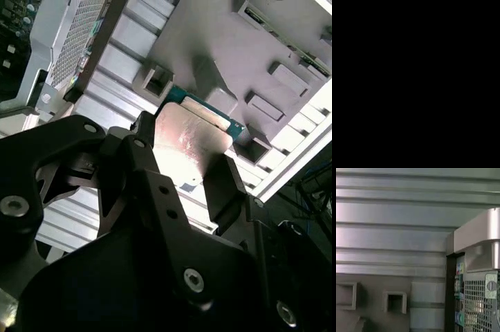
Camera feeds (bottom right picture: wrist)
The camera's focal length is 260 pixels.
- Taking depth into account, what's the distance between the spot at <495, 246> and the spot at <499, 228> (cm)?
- About 1.7 centimeters.
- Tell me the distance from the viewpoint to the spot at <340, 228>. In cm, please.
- About 39.5 centimeters.
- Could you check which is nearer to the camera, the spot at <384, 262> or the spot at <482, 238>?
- The spot at <482, 238>.
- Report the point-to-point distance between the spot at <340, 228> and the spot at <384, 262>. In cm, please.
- About 8.6 centimeters.
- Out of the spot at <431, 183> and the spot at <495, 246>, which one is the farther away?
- The spot at <431, 183>.
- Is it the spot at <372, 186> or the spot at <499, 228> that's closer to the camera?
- The spot at <499, 228>.
